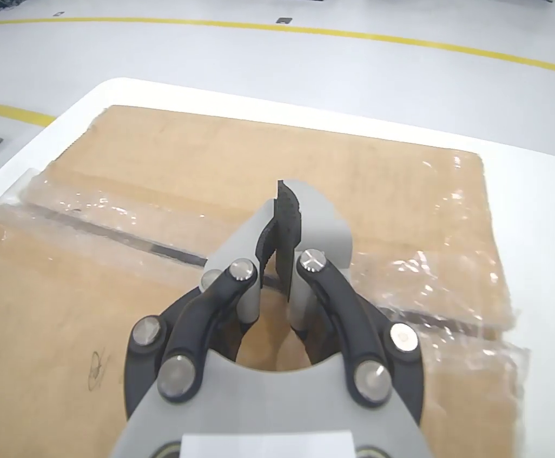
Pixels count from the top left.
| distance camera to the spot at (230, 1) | 216 centimetres. |
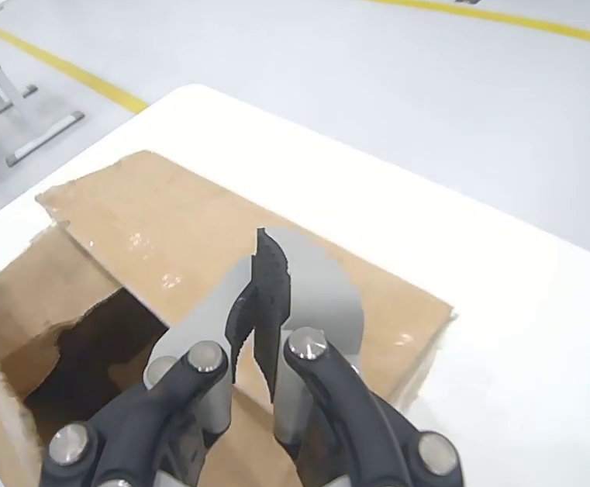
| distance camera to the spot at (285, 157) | 56 centimetres. |
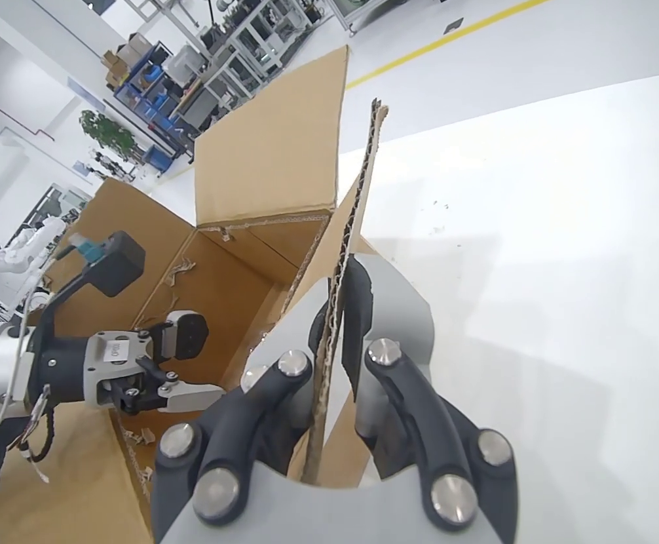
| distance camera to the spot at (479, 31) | 171 centimetres. |
